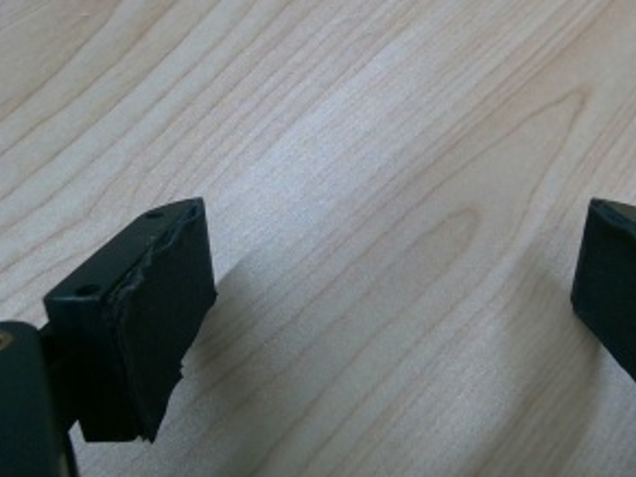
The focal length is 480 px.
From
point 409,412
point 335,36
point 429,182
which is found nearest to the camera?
point 409,412

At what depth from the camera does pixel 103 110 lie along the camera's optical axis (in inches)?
5.03

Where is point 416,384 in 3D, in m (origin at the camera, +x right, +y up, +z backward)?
(0.020, -0.029, -0.094)

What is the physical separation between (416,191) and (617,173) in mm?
50

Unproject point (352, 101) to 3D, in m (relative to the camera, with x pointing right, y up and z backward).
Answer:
(0.009, 0.036, -0.123)

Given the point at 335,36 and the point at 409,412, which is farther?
the point at 335,36

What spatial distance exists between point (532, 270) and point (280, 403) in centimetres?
6.1

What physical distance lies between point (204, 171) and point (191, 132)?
13 millimetres

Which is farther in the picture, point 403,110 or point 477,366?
point 403,110

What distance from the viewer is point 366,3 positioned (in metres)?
0.138

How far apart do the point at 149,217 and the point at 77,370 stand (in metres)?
0.031

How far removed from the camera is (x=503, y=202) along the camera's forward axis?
108 millimetres

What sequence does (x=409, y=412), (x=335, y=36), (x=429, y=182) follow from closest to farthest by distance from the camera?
1. (x=409, y=412)
2. (x=429, y=182)
3. (x=335, y=36)

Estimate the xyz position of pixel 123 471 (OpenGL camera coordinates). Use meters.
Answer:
(-0.036, -0.044, -0.092)

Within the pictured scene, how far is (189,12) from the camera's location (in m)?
0.141

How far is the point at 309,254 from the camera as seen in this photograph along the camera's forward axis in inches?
4.21

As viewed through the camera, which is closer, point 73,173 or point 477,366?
point 477,366

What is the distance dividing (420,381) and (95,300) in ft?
0.201

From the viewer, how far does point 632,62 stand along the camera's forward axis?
0.122m

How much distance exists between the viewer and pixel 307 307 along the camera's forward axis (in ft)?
0.335

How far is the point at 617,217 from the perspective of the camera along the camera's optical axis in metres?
0.075

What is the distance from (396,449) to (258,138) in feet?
0.257

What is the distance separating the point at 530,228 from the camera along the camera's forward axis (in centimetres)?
10.5
